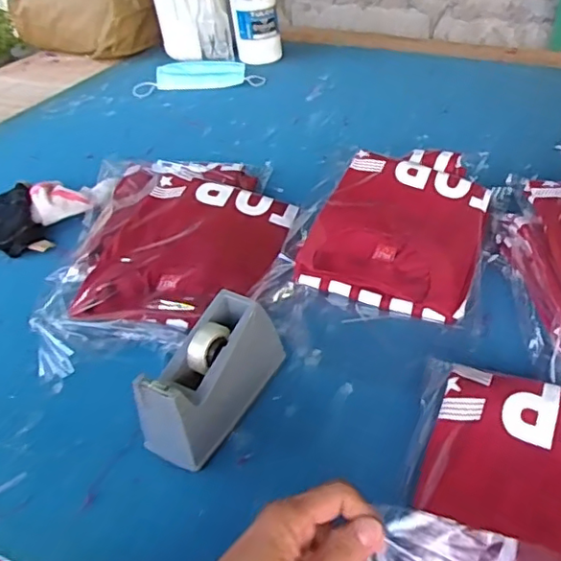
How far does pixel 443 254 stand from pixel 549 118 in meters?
0.475

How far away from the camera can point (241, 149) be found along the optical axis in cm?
92.2

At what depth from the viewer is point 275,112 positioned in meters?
1.015

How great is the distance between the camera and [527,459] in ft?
1.459

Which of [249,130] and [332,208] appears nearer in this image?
[332,208]

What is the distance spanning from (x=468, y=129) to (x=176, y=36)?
2.298 feet

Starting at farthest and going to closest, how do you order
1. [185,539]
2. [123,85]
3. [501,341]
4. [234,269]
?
1. [123,85]
2. [234,269]
3. [501,341]
4. [185,539]

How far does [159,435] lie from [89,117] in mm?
778

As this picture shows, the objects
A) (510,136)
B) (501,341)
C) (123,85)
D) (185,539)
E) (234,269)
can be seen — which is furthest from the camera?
(123,85)

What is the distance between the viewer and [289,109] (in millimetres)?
1024

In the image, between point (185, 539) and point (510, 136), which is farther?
point (510, 136)

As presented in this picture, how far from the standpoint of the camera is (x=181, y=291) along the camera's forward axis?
0.643 metres

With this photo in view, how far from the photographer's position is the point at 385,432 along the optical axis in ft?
1.662

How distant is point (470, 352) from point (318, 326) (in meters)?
0.159

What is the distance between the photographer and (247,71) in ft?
3.790

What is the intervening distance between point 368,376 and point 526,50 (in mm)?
1009

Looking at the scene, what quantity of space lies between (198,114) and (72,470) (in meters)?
0.709

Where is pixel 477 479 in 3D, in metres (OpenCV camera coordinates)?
(0.151, 0.150, 0.428)

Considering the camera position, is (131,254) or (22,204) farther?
(22,204)

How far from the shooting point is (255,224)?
72.2cm

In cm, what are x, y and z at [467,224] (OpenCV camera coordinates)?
(22.7, -6.8, 65.4)

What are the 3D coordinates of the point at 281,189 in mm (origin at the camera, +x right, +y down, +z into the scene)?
(6, -135, 820)

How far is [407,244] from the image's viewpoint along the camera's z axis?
25.14 inches
